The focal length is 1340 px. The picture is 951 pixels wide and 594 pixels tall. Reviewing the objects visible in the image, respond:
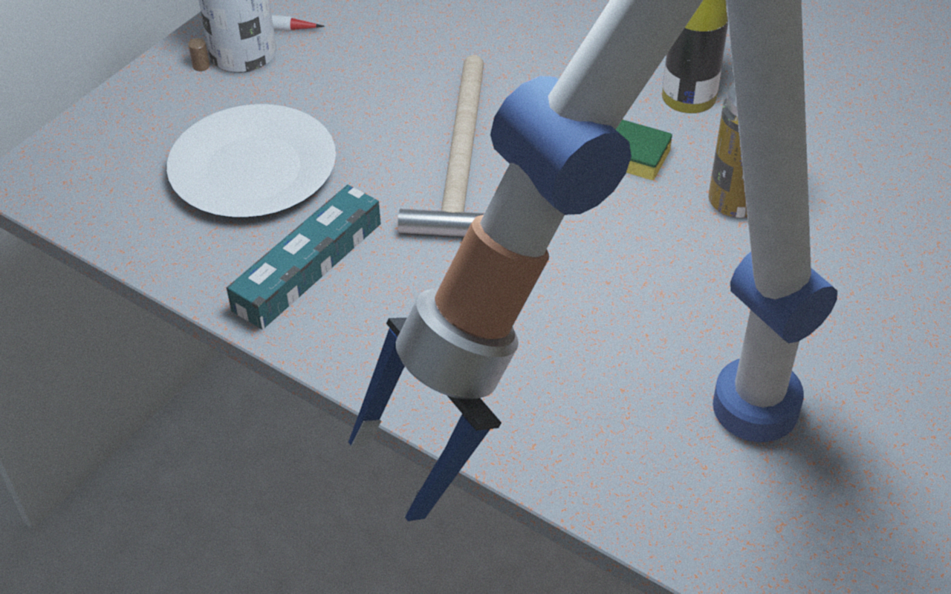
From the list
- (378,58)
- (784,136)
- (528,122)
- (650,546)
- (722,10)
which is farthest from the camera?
(378,58)

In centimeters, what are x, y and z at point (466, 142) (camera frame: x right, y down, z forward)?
(-1.0, -17.2, 149.4)

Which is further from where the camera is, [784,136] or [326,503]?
[326,503]

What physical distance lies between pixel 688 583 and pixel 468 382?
0.370 m

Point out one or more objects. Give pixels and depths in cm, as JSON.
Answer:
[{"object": "cylinder", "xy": [198, 54], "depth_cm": 160.4}, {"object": "box", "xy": [304, 256], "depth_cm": 136.0}]

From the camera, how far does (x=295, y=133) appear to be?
1.530 m

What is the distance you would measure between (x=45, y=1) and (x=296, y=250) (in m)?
0.607

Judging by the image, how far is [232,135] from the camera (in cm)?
153.3

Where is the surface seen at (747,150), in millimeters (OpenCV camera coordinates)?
(197, -107, 971)

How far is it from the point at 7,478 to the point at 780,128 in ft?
4.990

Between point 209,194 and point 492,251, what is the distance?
0.685m

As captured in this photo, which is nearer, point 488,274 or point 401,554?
point 488,274

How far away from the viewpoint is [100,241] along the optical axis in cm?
142.9

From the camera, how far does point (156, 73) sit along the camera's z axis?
5.324 ft

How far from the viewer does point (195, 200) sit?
1.447 meters

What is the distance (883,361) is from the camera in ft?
4.286

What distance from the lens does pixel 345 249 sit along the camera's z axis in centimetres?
140.4

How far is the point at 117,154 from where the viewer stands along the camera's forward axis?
59.99 inches
